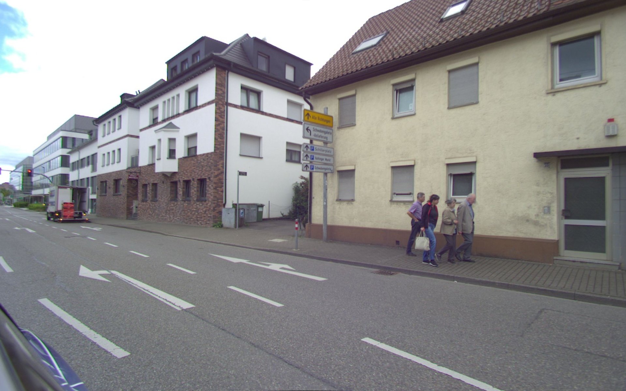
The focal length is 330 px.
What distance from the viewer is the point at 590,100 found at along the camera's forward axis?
292 inches

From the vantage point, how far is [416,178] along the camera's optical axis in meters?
10.2

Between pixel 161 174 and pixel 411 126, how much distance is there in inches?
742

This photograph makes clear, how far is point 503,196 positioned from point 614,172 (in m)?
2.21

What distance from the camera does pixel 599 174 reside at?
7.42 m

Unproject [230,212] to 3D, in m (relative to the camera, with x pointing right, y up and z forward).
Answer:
(-4.15, -0.94, 17.42)

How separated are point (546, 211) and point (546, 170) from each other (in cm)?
98

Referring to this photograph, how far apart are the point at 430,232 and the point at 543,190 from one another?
2984 millimetres

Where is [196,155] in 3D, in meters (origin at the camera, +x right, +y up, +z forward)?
(-6.82, 2.32, 19.85)

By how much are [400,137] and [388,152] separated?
62cm

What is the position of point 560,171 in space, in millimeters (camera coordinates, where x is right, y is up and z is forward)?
(6109, 527, 7869)

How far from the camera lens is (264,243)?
37.9ft

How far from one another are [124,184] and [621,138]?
31611 millimetres

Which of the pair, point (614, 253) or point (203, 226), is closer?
point (614, 253)

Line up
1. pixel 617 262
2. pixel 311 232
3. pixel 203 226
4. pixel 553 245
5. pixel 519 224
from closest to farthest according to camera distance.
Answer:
pixel 617 262
pixel 553 245
pixel 519 224
pixel 311 232
pixel 203 226

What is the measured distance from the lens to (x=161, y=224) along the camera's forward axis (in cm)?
2111

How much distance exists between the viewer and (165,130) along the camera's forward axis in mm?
21584

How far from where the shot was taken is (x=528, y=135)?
8270mm

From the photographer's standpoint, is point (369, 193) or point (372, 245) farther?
point (369, 193)

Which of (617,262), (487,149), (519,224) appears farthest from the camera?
(487,149)

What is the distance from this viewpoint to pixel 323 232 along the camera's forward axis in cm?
1260

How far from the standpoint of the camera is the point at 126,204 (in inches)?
1112
